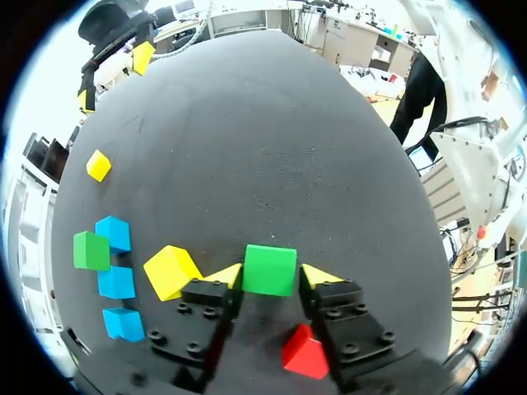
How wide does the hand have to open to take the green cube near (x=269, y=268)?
1.2 inches.
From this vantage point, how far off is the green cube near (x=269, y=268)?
3.9 inches.
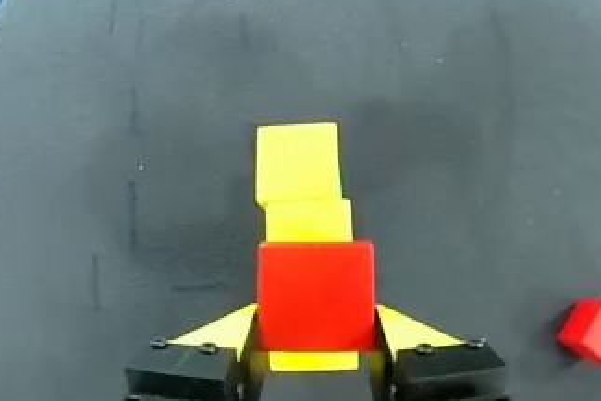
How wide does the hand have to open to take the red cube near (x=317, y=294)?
1.3 inches.
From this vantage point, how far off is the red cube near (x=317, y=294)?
4.1 inches.
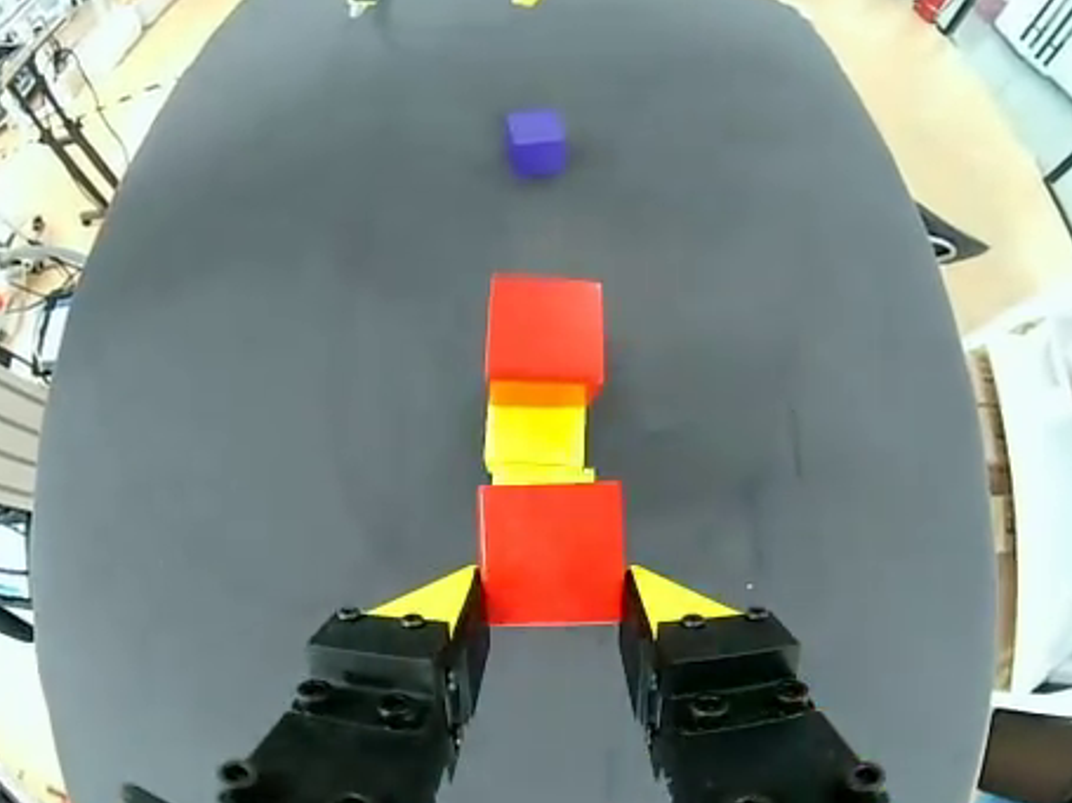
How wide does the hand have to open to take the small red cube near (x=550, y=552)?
1.3 inches.
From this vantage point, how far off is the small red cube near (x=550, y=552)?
4.1 inches.
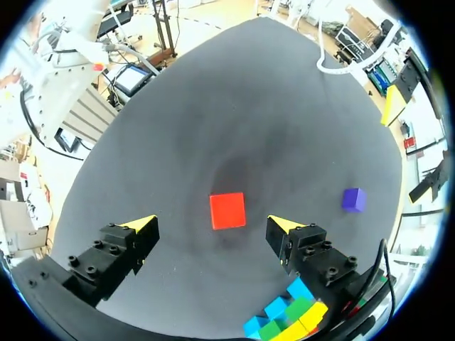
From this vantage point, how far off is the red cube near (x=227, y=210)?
5.0 inches.
